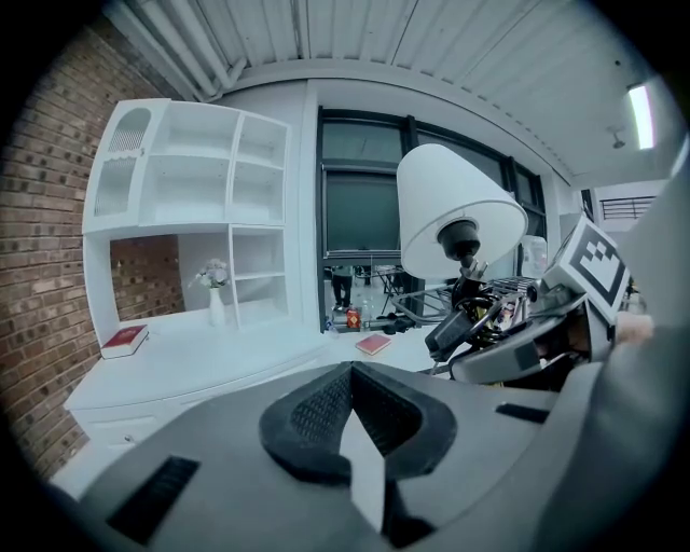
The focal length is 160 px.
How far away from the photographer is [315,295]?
1.093 metres

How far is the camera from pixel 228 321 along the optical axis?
2.456 feet

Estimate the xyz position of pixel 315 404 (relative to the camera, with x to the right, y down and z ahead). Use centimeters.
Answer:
(-1.5, 5.9, 6.3)

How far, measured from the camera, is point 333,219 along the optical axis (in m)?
1.364

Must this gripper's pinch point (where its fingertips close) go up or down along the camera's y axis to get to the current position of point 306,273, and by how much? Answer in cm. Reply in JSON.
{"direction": "up", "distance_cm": 8.2}

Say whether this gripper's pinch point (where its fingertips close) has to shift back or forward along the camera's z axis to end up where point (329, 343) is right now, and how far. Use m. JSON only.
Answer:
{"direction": "forward", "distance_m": 0.521}

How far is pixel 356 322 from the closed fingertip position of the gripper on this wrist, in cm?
137.0

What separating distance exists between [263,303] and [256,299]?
108mm

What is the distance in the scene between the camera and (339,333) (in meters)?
1.398

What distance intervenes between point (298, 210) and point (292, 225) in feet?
0.351

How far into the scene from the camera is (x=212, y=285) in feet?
2.184

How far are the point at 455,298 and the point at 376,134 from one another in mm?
1968

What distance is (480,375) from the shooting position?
97 mm

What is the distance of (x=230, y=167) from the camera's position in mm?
571

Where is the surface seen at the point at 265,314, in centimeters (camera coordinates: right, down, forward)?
(-47.4, 21.3, 87.5)

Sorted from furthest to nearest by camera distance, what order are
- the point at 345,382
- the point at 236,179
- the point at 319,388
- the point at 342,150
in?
1. the point at 342,150
2. the point at 236,179
3. the point at 345,382
4. the point at 319,388

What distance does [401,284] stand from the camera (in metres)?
1.617

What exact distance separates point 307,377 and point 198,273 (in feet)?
3.068

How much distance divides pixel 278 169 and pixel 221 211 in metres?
0.395

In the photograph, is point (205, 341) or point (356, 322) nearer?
point (205, 341)

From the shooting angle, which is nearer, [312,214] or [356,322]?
[312,214]

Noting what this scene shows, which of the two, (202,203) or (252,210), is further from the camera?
(252,210)

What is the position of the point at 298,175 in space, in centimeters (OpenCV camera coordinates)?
(-32.9, -68.4, 95.6)

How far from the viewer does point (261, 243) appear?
3.067 feet

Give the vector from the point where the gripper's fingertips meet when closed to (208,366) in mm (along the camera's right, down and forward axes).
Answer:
(-470, 241, 294)

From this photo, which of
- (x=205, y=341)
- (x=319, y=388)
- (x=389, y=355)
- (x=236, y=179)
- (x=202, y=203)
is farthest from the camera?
(x=389, y=355)

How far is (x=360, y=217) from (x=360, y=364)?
145.4 cm
